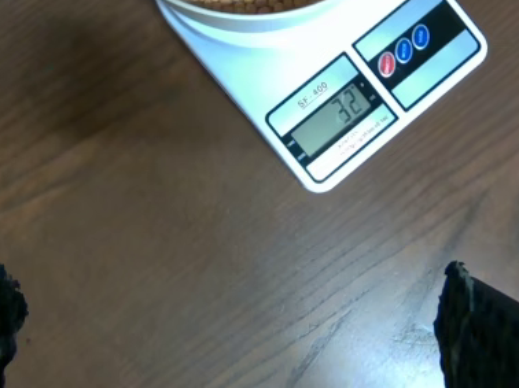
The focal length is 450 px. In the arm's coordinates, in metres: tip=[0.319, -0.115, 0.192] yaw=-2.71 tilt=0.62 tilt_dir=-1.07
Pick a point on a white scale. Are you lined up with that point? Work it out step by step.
White scale: pixel (331, 92)
Where the gripper would land if it went straight down: (245, 241)
Gap right in the picture ≈ 0.054 m
Gap up in the picture ≈ 0.095 m
Picture right, in the arm's axes = (cos(yaw), sin(yaw)) = (cos(-2.71), sin(-2.71)) = (-0.908, -0.418)
Picture up, in the arm's axes = (-sin(yaw), cos(yaw)) = (0.418, -0.908)
Move = gap right × picture right + gap up × picture up = 0.054 × (-0.908, -0.418) + 0.095 × (0.418, -0.908) = (-0.009, -0.109) m
Target = tip + move = (0.319, -0.115) + (-0.009, -0.109) = (0.310, -0.224) m
Distance to move = √((-0.009)² + (-0.109)²) = 0.109 m
Lined up (within 0.02 m)? 0.109 ≥ 0.02, so no
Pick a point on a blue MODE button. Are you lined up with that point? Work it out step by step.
Blue MODE button: pixel (419, 32)
Where the gripper would land if it went straight down: (245, 241)
Gap right in the picture ≈ 0.112 m
Gap up in the picture ≈ 0.136 m
Picture right, in the arm's axes = (cos(yaw), sin(yaw)) = (cos(-2.71), sin(-2.71)) = (-0.908, -0.418)
Picture up, in the arm's axes = (-sin(yaw), cos(yaw)) = (0.418, -0.908)
Move = gap right × picture right + gap up × picture up = 0.112 × (-0.908, -0.418) + 0.136 × (0.418, -0.908) = (-0.045, -0.170) m
Target = tip + move = (0.319, -0.115) + (-0.045, -0.170) = (0.274, -0.285) m
Distance to move = √((-0.045)² + (-0.170)²) = 0.176 m
Lined up (within 0.02 m)? 0.176 ≥ 0.02, so no
